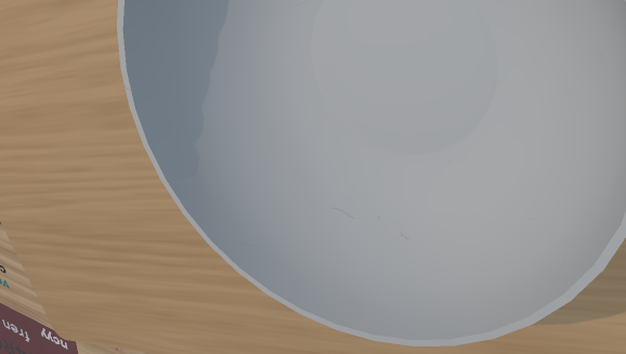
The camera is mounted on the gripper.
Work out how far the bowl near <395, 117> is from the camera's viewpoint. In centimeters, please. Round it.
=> Estimated at 28 cm.
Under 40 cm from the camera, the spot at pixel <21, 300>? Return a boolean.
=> false
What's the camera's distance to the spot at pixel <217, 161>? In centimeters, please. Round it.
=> 30 cm.
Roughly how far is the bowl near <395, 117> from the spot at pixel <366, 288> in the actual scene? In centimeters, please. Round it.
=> They're about 7 cm apart.
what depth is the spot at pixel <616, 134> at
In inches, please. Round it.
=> Somewhere near 8 in.
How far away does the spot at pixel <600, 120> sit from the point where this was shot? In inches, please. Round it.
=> Depth: 9 in.
